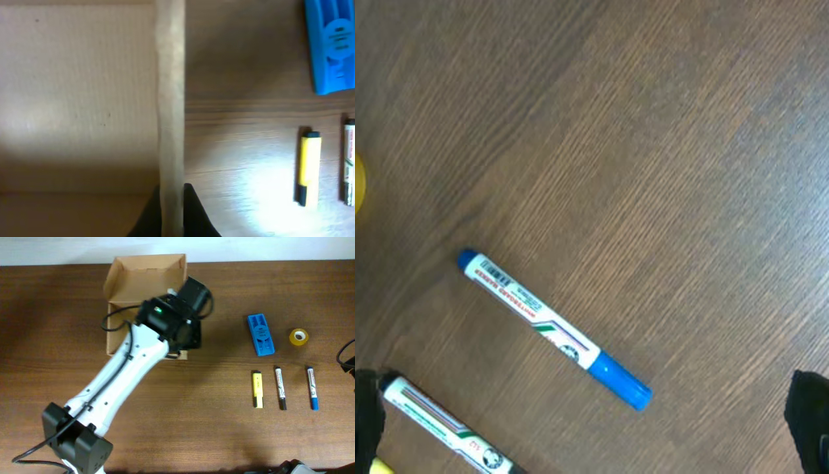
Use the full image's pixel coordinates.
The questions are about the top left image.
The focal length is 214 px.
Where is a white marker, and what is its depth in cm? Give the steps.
Location: (350, 161)
Edges: (349, 205), (352, 119)
Span in the image = sqrt((352 - 349)^2 + (205 - 119)^2) = 86 px
Actual span ≈ 14.1 cm
Distance = focal length * actual span / span in the image = 214 * 14.1 / 86 = 35.1 cm
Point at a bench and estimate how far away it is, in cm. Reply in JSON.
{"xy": [240, 145], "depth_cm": 31.4}
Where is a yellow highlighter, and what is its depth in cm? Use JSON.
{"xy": [308, 167], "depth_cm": 31.7}
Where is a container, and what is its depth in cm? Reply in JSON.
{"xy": [64, 99], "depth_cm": 16.9}
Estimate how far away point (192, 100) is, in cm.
29.8
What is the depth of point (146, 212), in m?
0.07
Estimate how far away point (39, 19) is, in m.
0.16
